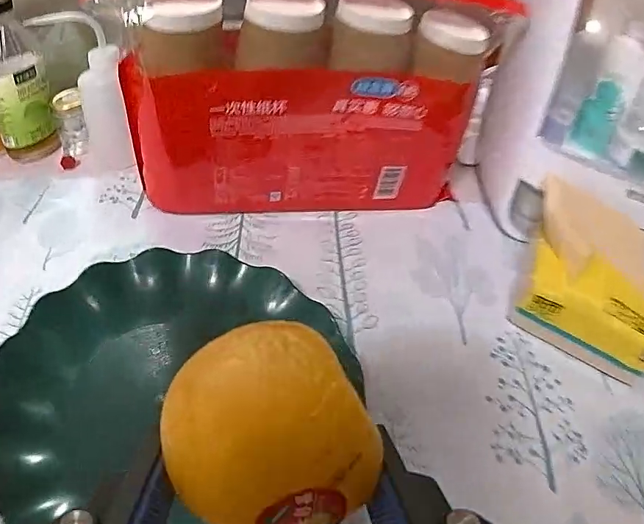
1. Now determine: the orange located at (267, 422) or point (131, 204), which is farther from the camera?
Point (131, 204)
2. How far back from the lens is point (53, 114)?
419 millimeters
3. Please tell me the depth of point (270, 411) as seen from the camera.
83 millimeters
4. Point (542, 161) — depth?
342 millimeters
